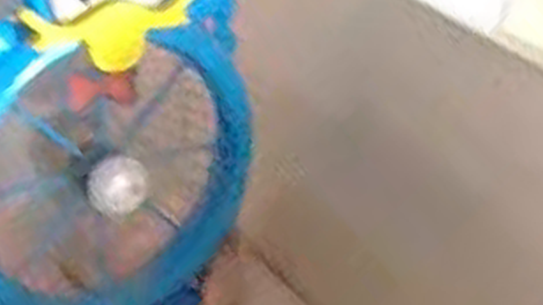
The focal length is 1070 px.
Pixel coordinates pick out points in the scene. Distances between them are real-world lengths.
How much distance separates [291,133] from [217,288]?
0.409ft

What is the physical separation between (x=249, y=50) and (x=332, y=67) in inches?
2.35

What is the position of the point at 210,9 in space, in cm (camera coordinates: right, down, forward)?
(-4.0, -9.5, 70.7)

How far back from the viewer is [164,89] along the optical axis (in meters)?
0.720

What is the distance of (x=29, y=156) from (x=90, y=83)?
0.206 feet

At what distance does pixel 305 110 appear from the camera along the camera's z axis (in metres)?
0.758

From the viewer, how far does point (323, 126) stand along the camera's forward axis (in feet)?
2.494

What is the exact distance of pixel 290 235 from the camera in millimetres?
771

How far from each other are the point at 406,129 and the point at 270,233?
0.121 m

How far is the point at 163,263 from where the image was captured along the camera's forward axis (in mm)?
770

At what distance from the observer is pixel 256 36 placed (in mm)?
738

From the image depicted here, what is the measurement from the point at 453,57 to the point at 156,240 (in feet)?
0.801

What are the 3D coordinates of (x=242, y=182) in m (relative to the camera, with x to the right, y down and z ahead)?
(-0.021, 0.021, 0.767)

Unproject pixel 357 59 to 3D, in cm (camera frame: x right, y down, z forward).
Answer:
(5.9, -6.5, 75.0)

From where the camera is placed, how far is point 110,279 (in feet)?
2.496

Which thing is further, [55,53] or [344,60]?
[344,60]

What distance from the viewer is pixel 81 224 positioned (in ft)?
2.416

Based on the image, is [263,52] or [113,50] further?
[263,52]

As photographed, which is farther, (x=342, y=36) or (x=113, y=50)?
(x=342, y=36)

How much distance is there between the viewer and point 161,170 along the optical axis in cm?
74.9

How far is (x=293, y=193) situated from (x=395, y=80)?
107 millimetres
